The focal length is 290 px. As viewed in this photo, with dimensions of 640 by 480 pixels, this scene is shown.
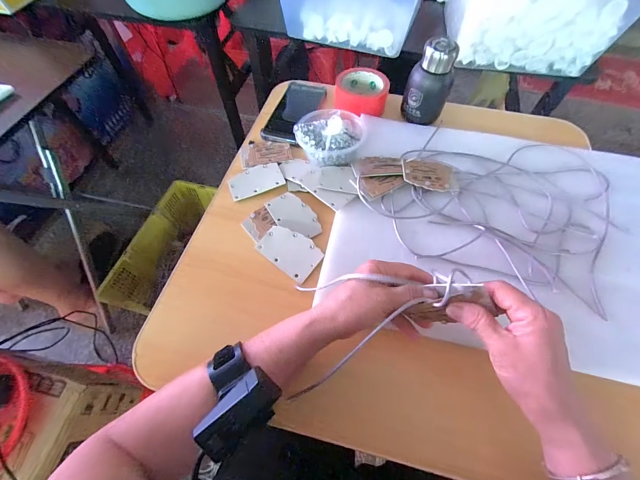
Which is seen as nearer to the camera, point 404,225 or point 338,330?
point 338,330

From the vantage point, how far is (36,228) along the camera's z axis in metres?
0.827

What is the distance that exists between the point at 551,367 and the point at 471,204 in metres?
0.258

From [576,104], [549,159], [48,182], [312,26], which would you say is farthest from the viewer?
[576,104]

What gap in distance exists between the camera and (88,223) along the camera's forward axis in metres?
0.893

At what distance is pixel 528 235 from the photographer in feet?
1.333

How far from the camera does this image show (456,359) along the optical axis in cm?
34.4

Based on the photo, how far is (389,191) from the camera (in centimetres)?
43.6

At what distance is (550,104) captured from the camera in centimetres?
71.9

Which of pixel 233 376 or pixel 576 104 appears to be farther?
pixel 576 104

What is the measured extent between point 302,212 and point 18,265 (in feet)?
2.884

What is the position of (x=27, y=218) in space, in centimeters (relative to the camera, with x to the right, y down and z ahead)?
(-79.5, -5.8, 79.6)

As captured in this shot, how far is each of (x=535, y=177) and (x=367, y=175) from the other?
26.4cm

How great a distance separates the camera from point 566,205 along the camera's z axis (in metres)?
0.432

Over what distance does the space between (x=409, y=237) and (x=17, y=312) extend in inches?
56.40

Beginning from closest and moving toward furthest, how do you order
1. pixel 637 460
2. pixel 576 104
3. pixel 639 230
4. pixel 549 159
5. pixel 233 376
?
pixel 233 376 → pixel 637 460 → pixel 639 230 → pixel 549 159 → pixel 576 104

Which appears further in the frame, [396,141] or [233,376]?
[396,141]

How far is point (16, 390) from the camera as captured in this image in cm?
50.4

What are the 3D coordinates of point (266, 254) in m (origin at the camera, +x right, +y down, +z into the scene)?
(-0.073, 0.020, 0.399)

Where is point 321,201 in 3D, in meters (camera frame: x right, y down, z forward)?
(0.002, -0.057, 0.435)

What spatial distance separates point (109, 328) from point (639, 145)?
8.743 feet

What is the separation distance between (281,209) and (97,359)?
1035mm

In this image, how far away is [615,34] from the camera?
50.3cm
